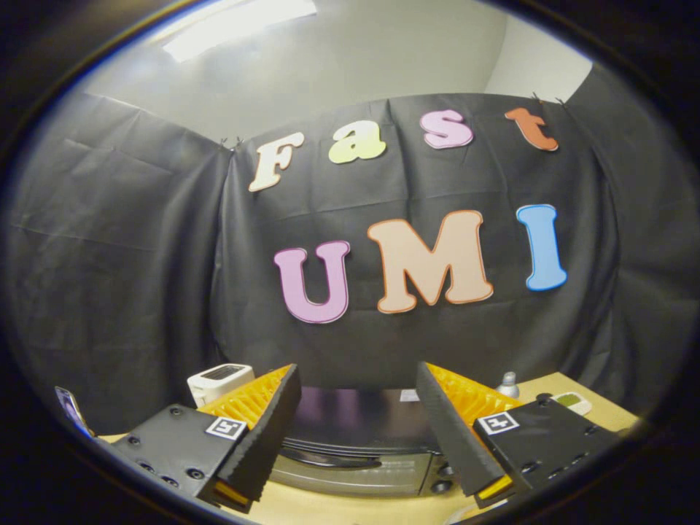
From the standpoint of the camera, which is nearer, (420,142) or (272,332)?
(420,142)

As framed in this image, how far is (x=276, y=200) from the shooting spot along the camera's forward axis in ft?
2.98

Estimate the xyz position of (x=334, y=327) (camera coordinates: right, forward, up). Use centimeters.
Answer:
(-5.3, 76.0, -24.6)

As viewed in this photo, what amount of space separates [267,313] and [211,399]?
0.47 meters

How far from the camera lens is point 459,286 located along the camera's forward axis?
0.64 meters

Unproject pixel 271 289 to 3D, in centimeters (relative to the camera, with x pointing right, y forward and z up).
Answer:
(-29.9, 86.8, -11.3)

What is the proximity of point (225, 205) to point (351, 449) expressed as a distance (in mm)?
1153

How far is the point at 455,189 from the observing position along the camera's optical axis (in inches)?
26.51

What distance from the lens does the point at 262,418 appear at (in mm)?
75

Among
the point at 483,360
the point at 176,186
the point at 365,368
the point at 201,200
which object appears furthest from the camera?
the point at 201,200

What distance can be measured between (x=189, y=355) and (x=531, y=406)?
1.07 m

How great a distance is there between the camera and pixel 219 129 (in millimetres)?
1045

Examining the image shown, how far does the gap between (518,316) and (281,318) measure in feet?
2.67

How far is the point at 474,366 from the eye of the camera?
1.967ft

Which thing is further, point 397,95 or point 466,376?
point 397,95

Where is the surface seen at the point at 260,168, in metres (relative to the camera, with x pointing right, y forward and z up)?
(-0.419, 0.980, 0.503)

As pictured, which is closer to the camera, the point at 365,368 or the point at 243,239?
the point at 365,368

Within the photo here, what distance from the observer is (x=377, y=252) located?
73.0 centimetres

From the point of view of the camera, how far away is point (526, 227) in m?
0.58

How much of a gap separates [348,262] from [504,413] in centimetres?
70.6

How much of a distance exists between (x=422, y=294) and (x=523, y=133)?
2.672 feet

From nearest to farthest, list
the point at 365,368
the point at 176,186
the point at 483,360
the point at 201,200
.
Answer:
the point at 483,360, the point at 365,368, the point at 176,186, the point at 201,200

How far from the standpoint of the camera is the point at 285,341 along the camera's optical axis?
0.83m
